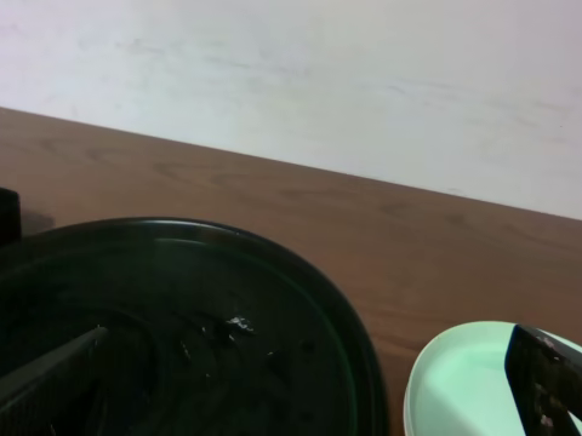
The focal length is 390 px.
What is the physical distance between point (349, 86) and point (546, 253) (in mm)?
336

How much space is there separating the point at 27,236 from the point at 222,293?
0.738ft

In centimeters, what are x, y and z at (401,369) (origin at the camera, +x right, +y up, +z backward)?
(8.7, -11.8, -30.2)

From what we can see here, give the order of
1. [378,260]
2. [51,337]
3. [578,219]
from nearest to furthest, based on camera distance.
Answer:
[51,337] < [378,260] < [578,219]

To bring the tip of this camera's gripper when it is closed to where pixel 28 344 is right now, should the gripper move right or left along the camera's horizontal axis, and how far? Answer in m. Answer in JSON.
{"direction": "left", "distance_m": 0.196}

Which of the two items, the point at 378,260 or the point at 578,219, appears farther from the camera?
the point at 578,219

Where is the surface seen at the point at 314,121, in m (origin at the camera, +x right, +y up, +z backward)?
(0.036, 0.145, -0.592)

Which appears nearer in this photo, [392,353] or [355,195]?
[392,353]

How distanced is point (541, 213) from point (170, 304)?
20.57 inches

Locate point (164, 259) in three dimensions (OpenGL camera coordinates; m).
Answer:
(-0.124, -0.041, -0.392)

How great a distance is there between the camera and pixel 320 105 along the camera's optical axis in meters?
0.578

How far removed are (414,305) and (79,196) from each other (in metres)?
0.414

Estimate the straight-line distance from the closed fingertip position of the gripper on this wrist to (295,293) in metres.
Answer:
0.272

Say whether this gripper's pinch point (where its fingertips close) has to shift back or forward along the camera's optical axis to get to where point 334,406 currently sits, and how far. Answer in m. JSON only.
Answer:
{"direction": "forward", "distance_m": 0.174}

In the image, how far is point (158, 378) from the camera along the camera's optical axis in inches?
11.00

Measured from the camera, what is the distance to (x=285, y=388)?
10.99 inches

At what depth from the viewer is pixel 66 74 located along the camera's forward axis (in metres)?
0.676

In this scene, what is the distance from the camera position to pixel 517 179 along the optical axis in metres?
0.550

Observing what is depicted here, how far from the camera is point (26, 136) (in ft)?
2.112

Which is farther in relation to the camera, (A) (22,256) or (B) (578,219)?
(B) (578,219)

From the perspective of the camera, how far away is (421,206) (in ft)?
1.801

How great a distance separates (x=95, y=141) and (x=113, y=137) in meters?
0.031

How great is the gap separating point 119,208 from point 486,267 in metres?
0.432

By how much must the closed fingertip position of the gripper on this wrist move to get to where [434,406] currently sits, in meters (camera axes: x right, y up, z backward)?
(0.096, -0.095, -0.172)

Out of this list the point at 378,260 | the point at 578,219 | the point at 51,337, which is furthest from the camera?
the point at 578,219

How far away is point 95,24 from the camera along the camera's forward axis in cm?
61.9

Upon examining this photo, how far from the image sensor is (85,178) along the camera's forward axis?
53.7cm
